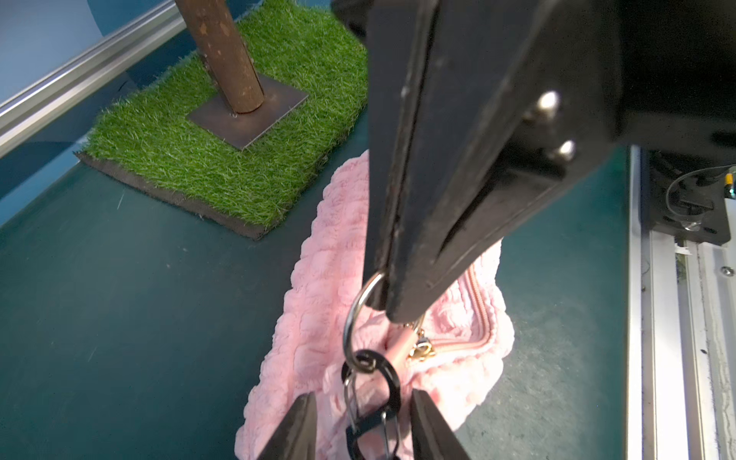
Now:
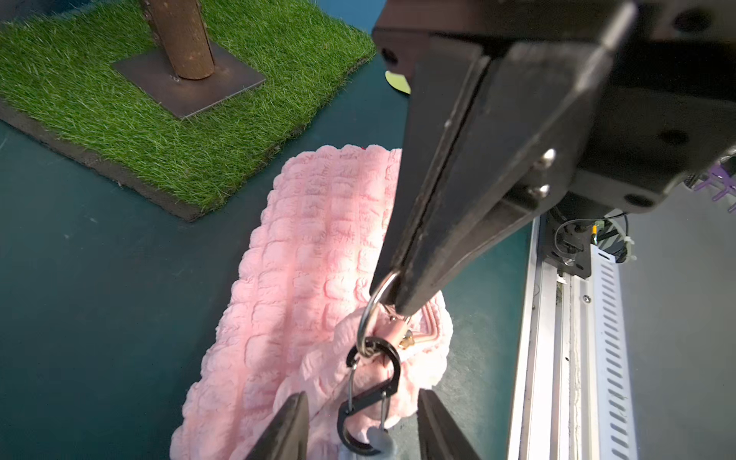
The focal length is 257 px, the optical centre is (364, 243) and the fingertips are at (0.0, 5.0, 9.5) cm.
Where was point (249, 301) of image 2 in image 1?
[297, 310]
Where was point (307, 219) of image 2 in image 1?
[350, 226]
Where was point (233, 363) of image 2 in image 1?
[283, 370]
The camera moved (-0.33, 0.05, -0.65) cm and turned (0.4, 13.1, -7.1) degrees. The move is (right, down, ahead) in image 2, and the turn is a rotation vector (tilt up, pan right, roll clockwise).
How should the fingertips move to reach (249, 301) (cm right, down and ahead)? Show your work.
Same point in image 1: (297, 310)
Lens distortion: small, but non-square pixels can throw off triangulation
Depth ≈ 18.7 cm
Right of the camera ≈ -8.3 cm
Down from the camera ≈ 3.9 cm
From the fingertips = (right, down, depth) - fingertips = (-8.3, 3.9, 18.7) - (0.0, 5.0, 9.5) = (-8.3, -1.1, 9.2) cm
Between the fingers? no
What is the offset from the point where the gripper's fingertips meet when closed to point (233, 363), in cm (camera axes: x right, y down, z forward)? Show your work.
Same point in image 1: (283, 370)
Lens distortion: small, but non-square pixels can throw off triangulation
Depth ≈ 16.3 cm
Right of the camera ≈ -8.3 cm
Down from the camera ≈ 7.1 cm
From the fingertips = (right, down, depth) - fingertips = (-8.3, 7.1, 16.3) - (0.0, 5.0, 9.5) = (-8.3, 2.1, 6.8) cm
Between the fingers? no
